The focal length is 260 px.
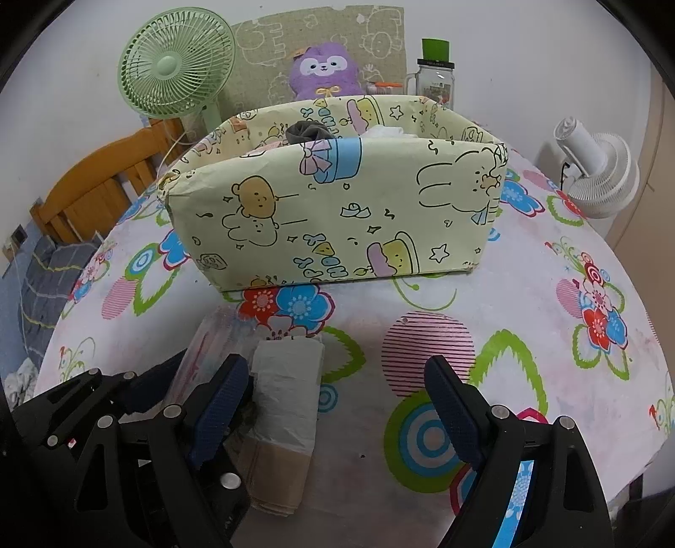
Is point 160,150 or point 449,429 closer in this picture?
point 449,429

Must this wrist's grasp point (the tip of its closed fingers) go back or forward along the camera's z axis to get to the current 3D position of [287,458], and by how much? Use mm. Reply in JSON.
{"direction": "back", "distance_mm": 30}

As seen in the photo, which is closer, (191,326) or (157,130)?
(191,326)

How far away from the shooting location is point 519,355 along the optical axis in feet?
0.425

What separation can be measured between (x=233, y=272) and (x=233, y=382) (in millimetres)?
84

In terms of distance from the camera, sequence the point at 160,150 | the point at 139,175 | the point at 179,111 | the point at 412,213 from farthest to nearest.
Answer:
1. the point at 139,175
2. the point at 160,150
3. the point at 179,111
4. the point at 412,213

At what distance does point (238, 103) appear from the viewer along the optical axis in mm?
469

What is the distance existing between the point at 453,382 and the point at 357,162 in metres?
0.102

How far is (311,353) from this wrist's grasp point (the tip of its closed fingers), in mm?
14

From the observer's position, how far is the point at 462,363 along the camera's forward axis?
0.440ft

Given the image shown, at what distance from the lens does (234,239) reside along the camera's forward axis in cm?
13.7

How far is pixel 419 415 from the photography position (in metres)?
0.119

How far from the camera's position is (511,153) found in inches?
12.76

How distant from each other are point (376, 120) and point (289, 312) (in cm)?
19.5

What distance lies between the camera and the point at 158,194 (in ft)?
0.354

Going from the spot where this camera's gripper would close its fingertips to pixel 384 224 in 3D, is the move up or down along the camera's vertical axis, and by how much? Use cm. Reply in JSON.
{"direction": "up", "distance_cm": 7.1}

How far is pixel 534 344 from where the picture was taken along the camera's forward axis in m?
0.131

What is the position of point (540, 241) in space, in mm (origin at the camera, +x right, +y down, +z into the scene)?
(196, -45, 188)

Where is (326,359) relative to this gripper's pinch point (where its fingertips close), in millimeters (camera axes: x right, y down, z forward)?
(-6, 5, 17)

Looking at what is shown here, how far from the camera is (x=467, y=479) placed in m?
0.092

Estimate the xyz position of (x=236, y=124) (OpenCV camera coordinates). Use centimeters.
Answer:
(-9.4, -15.7, 19.8)

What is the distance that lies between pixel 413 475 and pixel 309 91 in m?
0.538

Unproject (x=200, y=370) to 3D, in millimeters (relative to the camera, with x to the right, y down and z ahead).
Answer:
(-75, 45, 125)

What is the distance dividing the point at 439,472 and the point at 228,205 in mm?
171

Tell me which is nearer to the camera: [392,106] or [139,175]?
[392,106]

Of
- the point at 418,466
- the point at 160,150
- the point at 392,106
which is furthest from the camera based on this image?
the point at 160,150

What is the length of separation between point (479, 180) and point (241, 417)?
0.169 meters
